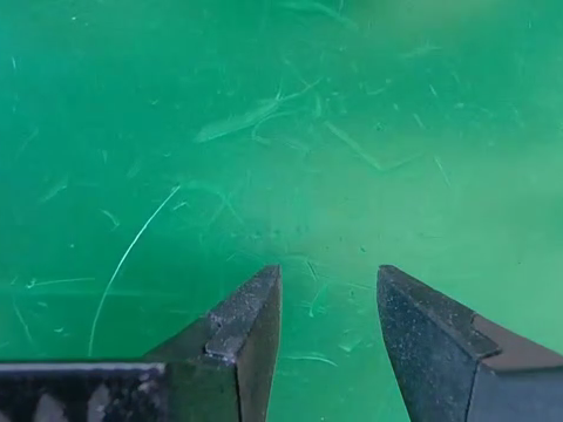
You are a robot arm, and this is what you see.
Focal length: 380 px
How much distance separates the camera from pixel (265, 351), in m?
0.081 m
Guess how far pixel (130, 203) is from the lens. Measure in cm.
12.6 cm
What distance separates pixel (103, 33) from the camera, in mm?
127 mm
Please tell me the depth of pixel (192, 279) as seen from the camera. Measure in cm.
13.1 cm
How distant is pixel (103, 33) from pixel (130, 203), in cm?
5.7 cm
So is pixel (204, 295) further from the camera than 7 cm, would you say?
yes
